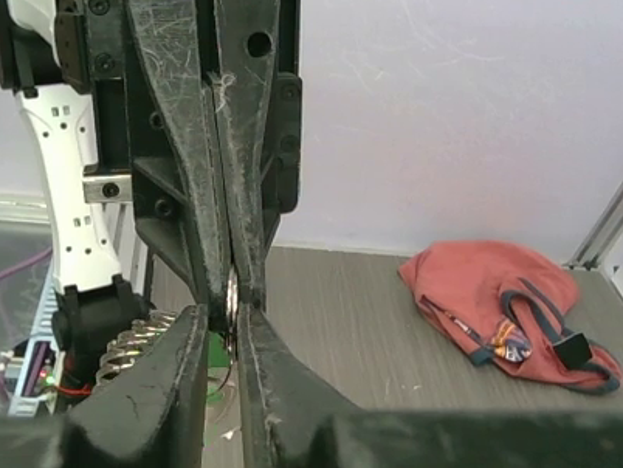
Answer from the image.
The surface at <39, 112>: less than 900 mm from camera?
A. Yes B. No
A.
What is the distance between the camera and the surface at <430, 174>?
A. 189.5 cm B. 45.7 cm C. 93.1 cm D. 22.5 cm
C.
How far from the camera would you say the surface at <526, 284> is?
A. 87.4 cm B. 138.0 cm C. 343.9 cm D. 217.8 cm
A.
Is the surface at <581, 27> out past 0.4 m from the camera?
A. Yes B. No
A.
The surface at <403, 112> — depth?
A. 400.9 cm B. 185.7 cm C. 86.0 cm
C.
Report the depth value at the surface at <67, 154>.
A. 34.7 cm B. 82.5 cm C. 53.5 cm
C.
